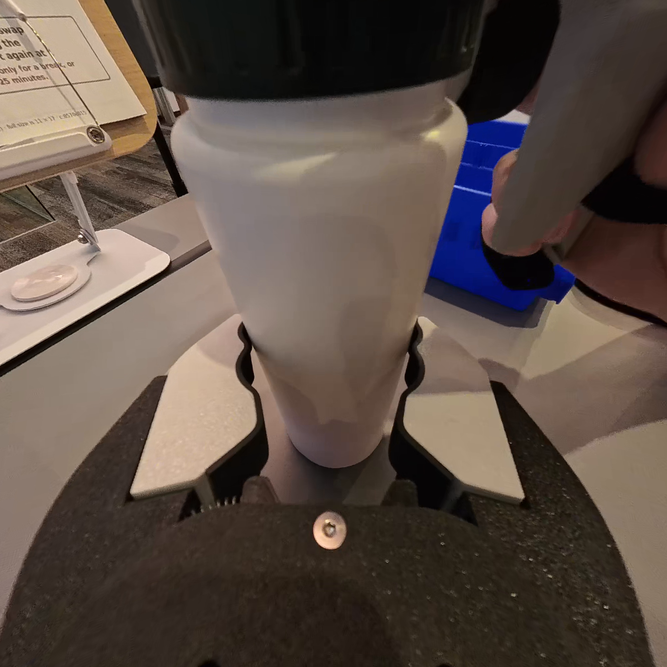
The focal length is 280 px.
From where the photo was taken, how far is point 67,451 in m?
0.20

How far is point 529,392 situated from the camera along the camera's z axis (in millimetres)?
219

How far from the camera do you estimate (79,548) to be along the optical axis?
49mm

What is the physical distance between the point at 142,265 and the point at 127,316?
3.49 inches

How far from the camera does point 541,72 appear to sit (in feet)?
0.32

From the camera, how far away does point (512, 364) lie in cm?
23.7

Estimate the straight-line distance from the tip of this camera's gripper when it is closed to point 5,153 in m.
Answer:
0.26

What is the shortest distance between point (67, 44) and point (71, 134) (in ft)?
0.24

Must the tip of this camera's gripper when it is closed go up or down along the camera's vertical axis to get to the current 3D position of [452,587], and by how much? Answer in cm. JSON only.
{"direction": "down", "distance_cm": 4.7}

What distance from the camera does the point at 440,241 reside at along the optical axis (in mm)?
273

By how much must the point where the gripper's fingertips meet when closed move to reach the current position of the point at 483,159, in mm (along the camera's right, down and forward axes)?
(209, -233, 245)

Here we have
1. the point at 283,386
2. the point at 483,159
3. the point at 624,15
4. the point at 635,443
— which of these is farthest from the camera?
the point at 483,159

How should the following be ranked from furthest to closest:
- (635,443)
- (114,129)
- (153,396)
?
(114,129) > (635,443) > (153,396)

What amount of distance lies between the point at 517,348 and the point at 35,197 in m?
3.56

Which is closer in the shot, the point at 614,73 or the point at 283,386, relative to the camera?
the point at 614,73

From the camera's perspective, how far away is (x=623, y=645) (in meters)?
0.04

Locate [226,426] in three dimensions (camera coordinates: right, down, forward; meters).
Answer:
(-0.027, 0.024, 0.072)

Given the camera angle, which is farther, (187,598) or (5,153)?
(5,153)

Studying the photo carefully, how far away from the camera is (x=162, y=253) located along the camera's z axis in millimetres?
357

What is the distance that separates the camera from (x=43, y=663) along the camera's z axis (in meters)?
0.04

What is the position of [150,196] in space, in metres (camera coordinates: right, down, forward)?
(-1.457, -1.094, 2.233)

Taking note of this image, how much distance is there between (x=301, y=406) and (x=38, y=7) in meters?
0.35

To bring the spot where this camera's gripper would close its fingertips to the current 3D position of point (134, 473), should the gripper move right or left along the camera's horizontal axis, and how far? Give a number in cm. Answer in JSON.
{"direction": "left", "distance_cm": 4.3}

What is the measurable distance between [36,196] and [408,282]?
3.56 m

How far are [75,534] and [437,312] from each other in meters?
0.28

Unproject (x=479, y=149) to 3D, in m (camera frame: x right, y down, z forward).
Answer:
(0.200, -0.253, 0.384)

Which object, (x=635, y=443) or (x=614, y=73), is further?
(x=635, y=443)
